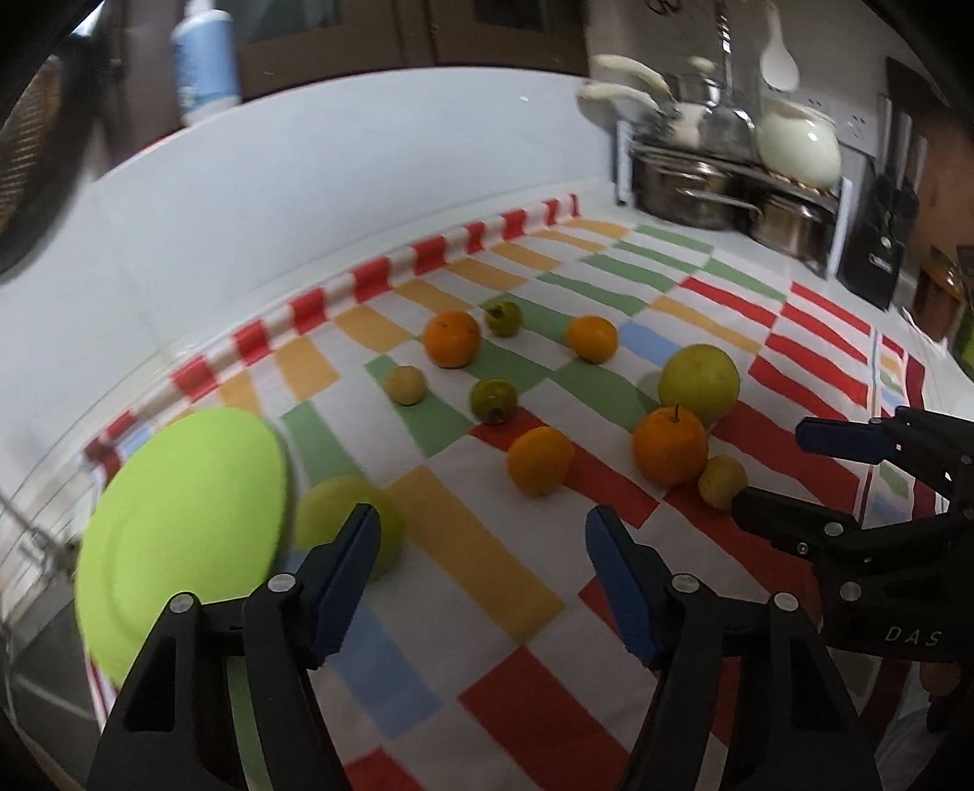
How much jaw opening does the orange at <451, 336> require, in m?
Approx. 0.040 metres.

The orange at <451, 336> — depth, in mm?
Approx. 250 millimetres.

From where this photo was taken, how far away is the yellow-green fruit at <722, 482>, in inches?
Approx. 6.0 inches.

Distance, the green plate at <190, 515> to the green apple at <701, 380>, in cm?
Approx. 32.8 centimetres.

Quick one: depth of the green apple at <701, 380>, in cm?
Approx. 17.9 centimetres.

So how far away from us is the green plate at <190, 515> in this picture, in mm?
Approx. 189 millimetres.

